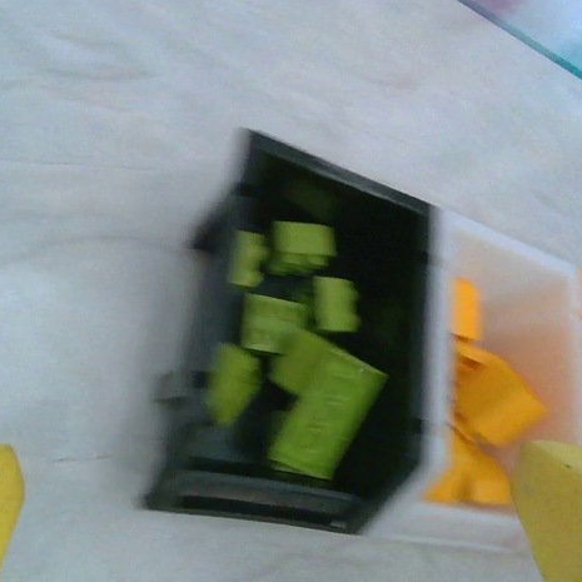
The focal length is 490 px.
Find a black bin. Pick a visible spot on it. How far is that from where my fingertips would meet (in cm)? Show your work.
Where the fingertips would meet: pixel (266, 469), depth ≈ 9.3 cm
Black bin: pixel (214, 472), depth ≈ 22.4 cm
Forward = object depth - fingertip depth = 22.4 - 9.3 = 13.1 cm
Right of the fingertips ≈ -2.2 cm
Down from the fingertips ≈ 5.1 cm
Total distance = sqrt(forward^2 + right^2 + down^2) = sqrt(13.1^2 + (-2.2)^2 + 5.1^2) = 14.2 cm
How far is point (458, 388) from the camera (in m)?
0.31
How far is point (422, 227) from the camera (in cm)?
27.0
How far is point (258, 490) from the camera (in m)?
0.23
